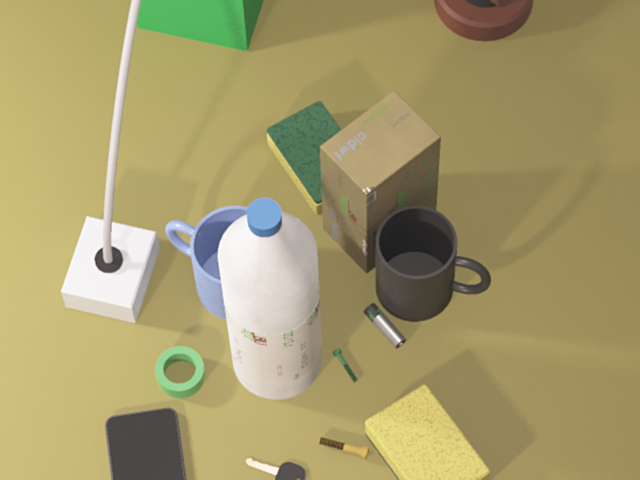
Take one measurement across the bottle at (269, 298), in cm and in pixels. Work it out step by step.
Real size ~ 8.6 cm
Opposite edges: (224, 300), (319, 296)
Size in the image = sqrt((319 - 224)**2 + (300 - 296)**2) = 95 px
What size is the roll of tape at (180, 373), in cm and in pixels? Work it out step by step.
Real size ~ 5.0 cm
Opposite edges: (175, 347), (185, 397)
Size in the image = sqrt((185 - 175)**2 + (397 - 347)**2) = 51 px
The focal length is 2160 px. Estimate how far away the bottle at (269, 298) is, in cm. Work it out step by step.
Distance = focal length * real size / size in the image = 2160 * 8.6 / 95 = 195.5 cm
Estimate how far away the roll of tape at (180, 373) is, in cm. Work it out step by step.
Distance = focal length * real size / size in the image = 2160 * 5.0 / 51 = 211.8 cm
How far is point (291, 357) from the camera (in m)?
2.01
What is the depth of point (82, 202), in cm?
219.8
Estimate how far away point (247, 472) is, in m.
2.06
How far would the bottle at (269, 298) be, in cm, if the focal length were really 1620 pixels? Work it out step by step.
Distance = focal length * real size / size in the image = 1620 * 8.6 / 95 = 146.7 cm
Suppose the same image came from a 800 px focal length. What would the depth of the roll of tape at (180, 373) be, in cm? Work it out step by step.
Distance = focal length * real size / size in the image = 800 * 5.0 / 51 = 78.4 cm
